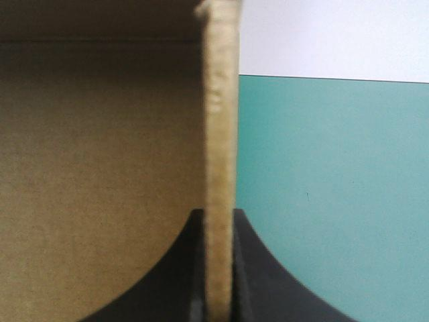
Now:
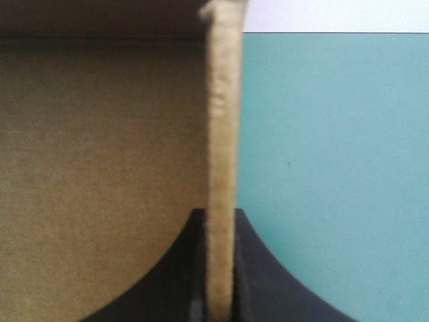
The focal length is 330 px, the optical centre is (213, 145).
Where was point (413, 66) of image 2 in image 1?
[424, 112]
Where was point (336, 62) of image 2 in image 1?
[353, 105]
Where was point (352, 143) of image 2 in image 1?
[366, 177]
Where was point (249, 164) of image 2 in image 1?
[270, 190]
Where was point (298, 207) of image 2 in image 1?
[314, 232]
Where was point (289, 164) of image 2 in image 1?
[307, 192]
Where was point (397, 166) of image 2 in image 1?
[407, 200]
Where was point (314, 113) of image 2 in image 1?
[332, 149]
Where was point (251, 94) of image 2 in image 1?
[274, 129]
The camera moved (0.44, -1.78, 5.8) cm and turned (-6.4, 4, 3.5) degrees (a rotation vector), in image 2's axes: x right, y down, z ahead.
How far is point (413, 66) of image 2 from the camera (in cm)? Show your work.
Same point in image 1: (424, 112)
Lens distortion: small
Corrected for the turn = (424, 112) rotated by (6.4, -4, -3.5) degrees = (393, 64)
Shift in x = 393 - 413 = -20 px
Pixels from centre = 393 - 213 = 180 px
Depth = (focal length * move right - pixels from centre * move ahead) / shift = (330 * 0.44 - 180 * 5.8) / (-20) = (145.2 - 1044) / (-20) = -898.8 / (-20) = 44.9 cm
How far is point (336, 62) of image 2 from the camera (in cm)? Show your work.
Same point in image 1: (353, 105)
Lens distortion: small
Corrected for the turn = (353, 105) rotated by (6.4, -4, -3.5) degrees = (325, 61)
Shift in x = 325 - 336 = -11 px
Pixels from centre = 325 - 213 = 112 px
Depth = (focal length * move right - pixels from centre * move ahead) / shift = (330 * 0.44 - 112 * 5.8) / (-11) = (145.2 - 649.6) / (-11) = -504.4 / (-11) = 45.9 cm
